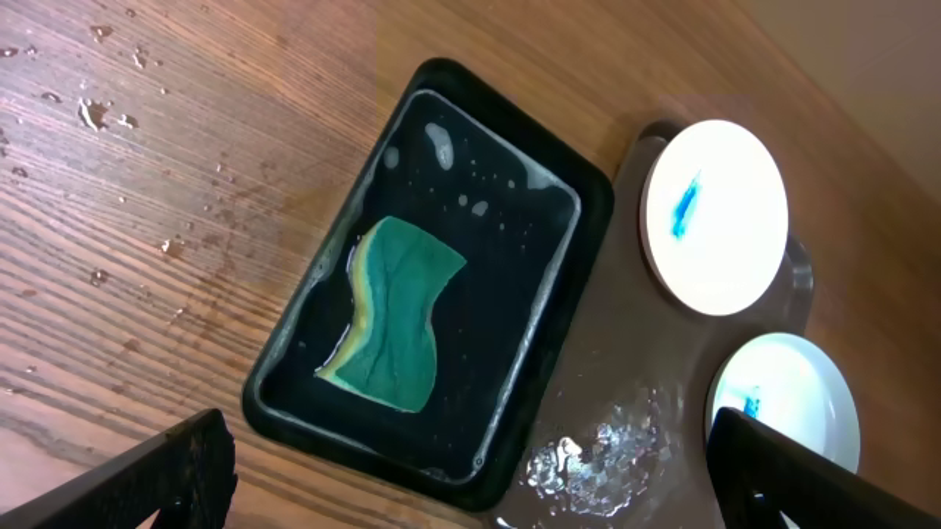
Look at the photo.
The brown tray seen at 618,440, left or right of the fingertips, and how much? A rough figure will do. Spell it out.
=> right by one hundred twenty-seven millimetres
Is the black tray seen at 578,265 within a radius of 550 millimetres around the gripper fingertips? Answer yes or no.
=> yes
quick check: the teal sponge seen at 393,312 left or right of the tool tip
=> left
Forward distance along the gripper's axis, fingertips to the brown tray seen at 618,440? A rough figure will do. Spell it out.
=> two hundred thirty-four millimetres
